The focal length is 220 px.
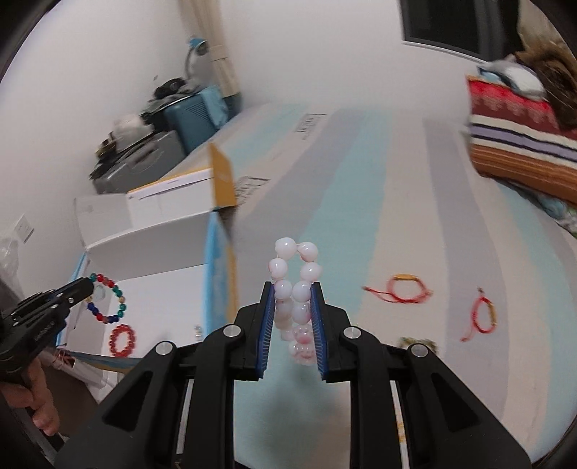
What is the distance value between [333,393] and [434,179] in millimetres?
625

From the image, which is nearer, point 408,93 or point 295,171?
point 295,171

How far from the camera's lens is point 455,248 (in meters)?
0.37

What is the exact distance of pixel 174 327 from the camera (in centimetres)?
32.3

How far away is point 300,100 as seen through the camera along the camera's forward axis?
1086 mm

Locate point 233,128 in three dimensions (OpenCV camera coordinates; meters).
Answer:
(-0.308, -0.537, 0.996)

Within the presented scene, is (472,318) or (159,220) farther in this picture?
(159,220)

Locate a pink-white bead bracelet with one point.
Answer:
(296,289)

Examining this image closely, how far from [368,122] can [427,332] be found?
910mm

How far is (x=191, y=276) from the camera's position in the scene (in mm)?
399

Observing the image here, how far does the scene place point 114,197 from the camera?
0.46 m

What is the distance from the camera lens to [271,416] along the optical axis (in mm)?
222

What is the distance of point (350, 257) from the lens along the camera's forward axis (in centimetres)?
39.4

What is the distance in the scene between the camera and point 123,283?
1.310 feet

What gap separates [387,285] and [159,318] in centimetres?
41.1

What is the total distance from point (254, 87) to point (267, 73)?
126 millimetres

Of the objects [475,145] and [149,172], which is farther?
[149,172]

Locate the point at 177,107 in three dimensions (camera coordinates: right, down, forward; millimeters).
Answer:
(-571, -624, 844)

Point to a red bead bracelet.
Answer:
[123, 340]
